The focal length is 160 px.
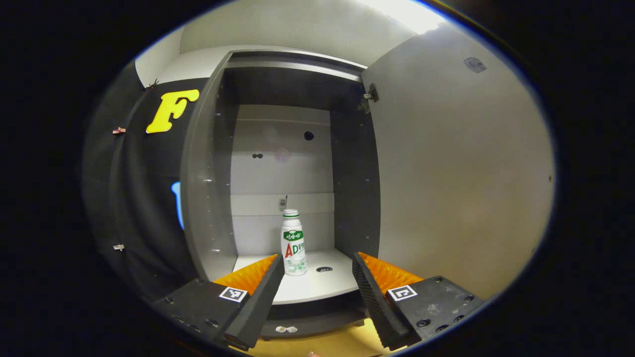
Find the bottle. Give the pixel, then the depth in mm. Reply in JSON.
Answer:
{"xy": [293, 244], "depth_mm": 364}

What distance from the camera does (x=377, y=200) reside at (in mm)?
336

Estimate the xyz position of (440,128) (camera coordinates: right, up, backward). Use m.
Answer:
(0.179, 0.085, -0.165)

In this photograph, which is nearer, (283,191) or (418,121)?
(418,121)

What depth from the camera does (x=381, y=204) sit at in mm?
316

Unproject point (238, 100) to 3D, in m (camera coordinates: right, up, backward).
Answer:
(-0.278, 0.324, -0.447)

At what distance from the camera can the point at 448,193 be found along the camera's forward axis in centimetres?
16.3

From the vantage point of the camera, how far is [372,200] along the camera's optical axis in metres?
0.360

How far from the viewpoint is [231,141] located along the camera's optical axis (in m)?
0.461

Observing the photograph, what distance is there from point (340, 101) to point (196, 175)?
0.501 meters

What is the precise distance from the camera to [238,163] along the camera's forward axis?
49.6cm

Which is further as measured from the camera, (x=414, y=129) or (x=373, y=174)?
(x=373, y=174)

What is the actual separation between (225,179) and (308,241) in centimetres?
38.1

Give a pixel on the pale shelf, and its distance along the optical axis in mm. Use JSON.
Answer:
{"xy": [323, 287], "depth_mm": 310}

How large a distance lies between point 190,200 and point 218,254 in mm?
166

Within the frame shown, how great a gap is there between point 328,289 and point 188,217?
346mm

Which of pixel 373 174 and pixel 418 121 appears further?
pixel 373 174

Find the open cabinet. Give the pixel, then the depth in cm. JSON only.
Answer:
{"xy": [208, 173], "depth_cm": 26.8}

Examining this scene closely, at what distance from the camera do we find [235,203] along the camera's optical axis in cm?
48.5

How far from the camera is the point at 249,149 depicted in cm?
51.0

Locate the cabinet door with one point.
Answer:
[456,173]
